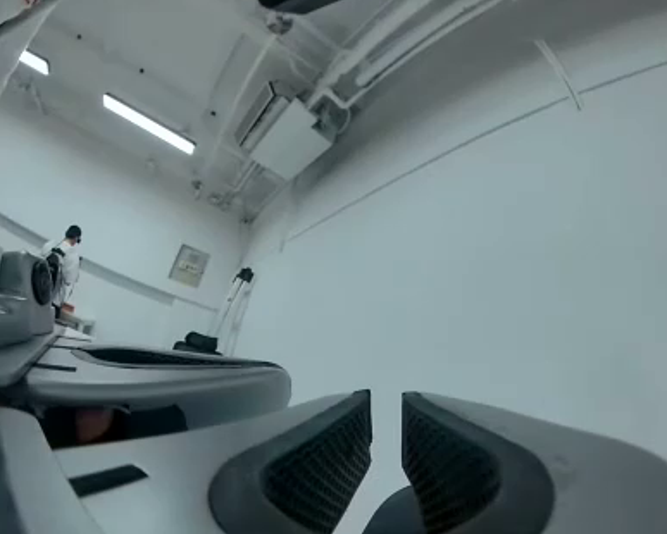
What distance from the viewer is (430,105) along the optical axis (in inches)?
59.86

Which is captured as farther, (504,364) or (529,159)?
(529,159)

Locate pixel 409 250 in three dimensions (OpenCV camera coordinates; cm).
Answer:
(37.2, -8.1, 124.1)

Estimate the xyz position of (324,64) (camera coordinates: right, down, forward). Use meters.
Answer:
(-0.155, -1.973, 2.181)

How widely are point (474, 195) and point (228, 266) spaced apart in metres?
4.01

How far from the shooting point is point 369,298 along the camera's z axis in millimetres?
1360

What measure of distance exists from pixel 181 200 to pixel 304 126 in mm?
2884

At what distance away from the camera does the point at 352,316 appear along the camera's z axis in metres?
1.43

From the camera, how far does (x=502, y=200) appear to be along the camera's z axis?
888mm

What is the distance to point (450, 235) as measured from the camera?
105.9 centimetres

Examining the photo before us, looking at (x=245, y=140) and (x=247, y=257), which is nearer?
(x=245, y=140)

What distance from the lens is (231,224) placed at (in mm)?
4429

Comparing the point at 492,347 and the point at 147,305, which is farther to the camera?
the point at 147,305

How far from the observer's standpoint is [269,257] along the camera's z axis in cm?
305.4

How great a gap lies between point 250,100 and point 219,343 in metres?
3.01

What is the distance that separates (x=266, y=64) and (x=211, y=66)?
2.208ft

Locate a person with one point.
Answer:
(64,262)

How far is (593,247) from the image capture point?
0.56 meters
